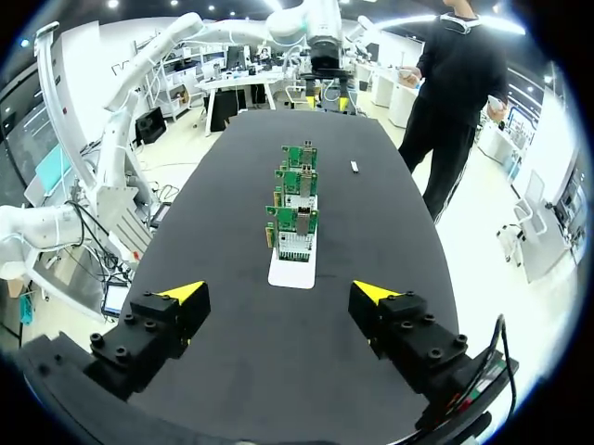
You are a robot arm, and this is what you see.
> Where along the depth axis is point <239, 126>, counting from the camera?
0.749 m.
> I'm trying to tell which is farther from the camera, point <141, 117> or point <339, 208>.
Point <141, 117>.
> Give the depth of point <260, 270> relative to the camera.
0.342 m.
